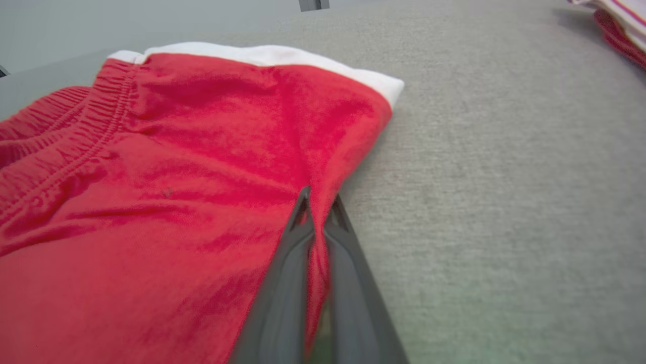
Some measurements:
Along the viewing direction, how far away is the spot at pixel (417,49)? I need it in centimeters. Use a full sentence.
From the lens, the spot at pixel (417,49) is about 16.8 centimeters away.

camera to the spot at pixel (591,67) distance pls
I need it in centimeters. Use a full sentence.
From where the picture was taken, the spot at pixel (591,67) is about 13.3 centimeters away.

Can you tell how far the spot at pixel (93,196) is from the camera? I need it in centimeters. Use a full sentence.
The distance from the camera to the spot at pixel (93,196) comes out to 11.0 centimeters.

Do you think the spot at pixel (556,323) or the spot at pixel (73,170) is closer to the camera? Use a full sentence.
The nearer to the camera, of the spot at pixel (556,323) and the spot at pixel (73,170), is the spot at pixel (556,323).

